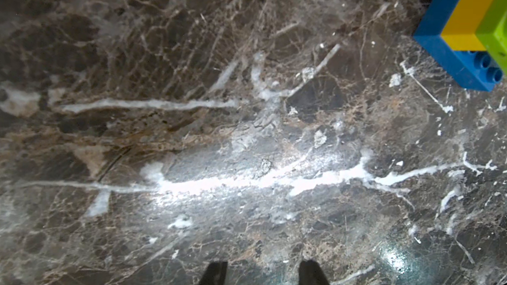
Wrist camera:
> Forward distance along the approach axis, fingertips to the yellow brick at (458, 34)? Round it. Don't use digits.
nine centimetres
> In its own camera frame, must the tool tip rise or drop to point straight at the yellow brick at (458, 34)?
up
> how much do i slide the jaws over and up or down so they're lined up on the blue brick at (472, 67)
Round it. Don't use digits.
right by thirteen centimetres / up by four centimetres
> Determine if the end effector, advanced 20 centimetres along its pointing direction, would still be short of the blue brick at (472, 67).
no
> How far do I shift left or right to line up with the yellow brick at (458, 34)? Round it. Don't use digits.
right by eleven centimetres
